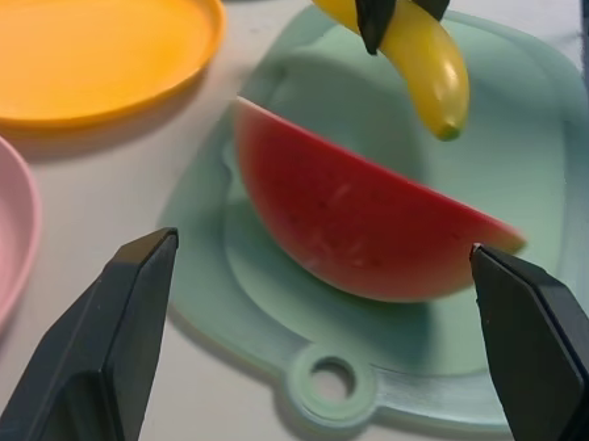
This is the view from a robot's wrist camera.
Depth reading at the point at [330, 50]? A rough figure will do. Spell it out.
thirty-five centimetres
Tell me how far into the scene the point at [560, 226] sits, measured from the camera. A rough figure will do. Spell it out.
twenty-five centimetres
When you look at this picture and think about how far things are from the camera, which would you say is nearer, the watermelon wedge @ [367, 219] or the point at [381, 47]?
the watermelon wedge @ [367, 219]
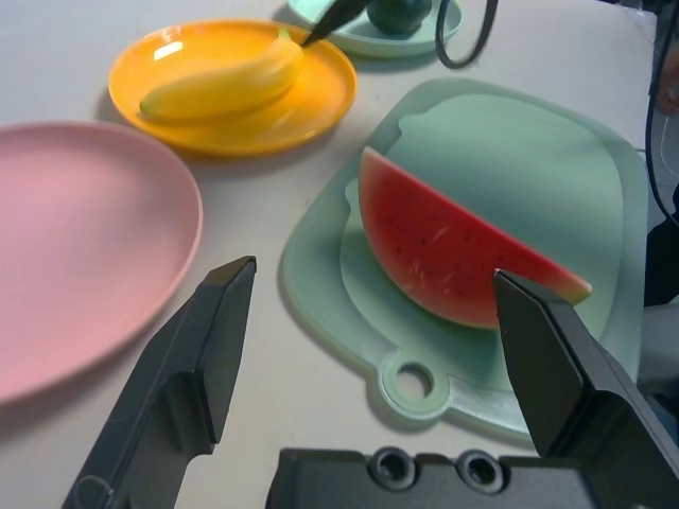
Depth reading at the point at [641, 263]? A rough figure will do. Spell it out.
twenty-five centimetres
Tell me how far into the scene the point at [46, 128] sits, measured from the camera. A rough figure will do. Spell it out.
twenty-seven centimetres
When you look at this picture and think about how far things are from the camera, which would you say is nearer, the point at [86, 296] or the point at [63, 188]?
the point at [86, 296]
